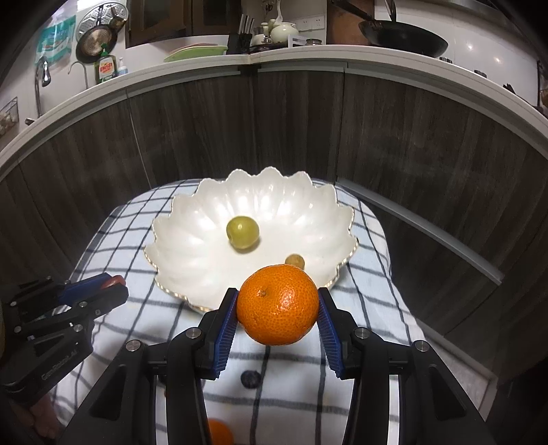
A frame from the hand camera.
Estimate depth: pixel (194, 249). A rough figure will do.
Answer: 31 centimetres
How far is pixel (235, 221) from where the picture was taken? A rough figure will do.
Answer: 29 centimetres
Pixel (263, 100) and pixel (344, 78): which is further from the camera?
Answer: pixel (263, 100)
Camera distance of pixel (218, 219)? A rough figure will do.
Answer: 36 centimetres
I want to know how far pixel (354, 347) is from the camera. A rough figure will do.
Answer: 7 centimetres
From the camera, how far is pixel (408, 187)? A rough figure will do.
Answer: 44 centimetres
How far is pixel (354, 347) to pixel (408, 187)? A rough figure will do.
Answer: 50 centimetres
